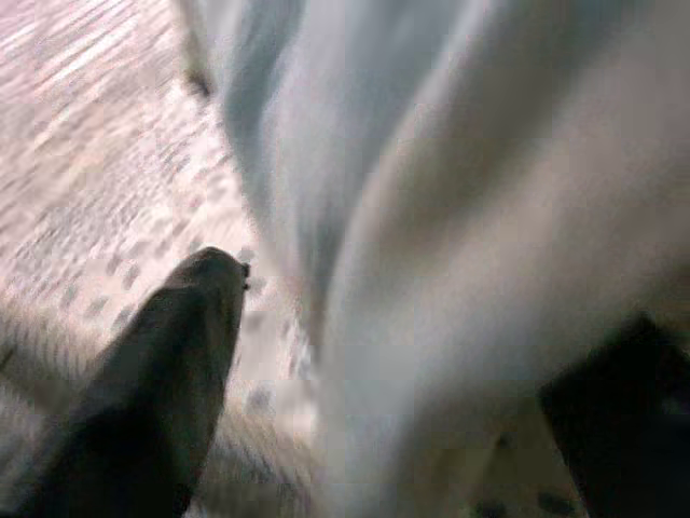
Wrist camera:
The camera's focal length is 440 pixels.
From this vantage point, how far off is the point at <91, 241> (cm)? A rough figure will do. Around 23 cm
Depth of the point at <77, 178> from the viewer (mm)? Around 263 mm
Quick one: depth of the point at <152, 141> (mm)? Around 273 mm
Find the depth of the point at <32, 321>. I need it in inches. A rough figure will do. Around 8 in
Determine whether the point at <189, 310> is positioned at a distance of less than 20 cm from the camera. Yes
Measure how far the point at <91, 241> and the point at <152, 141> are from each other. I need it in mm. Around 79 mm
